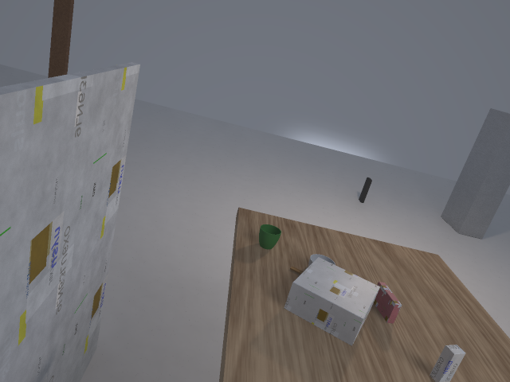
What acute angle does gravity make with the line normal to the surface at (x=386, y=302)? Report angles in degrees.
89
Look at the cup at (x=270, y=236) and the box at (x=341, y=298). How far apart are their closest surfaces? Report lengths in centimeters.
12.3
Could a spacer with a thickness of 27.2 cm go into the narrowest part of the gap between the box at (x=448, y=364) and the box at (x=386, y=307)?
Nope.
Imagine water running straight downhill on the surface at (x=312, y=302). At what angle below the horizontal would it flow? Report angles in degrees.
90
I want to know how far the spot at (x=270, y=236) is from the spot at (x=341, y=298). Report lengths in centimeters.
25.8
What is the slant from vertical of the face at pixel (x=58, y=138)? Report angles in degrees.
0
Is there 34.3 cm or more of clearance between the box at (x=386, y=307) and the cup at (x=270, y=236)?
Nope.
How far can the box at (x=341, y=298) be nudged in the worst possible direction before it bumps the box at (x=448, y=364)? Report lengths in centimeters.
13.3
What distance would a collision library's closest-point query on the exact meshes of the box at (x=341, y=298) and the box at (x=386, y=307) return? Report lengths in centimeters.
2.2
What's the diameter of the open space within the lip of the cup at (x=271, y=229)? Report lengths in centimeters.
4.9
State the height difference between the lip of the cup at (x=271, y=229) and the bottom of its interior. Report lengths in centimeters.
3.8
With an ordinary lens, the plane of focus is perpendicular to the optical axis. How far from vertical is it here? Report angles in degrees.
20
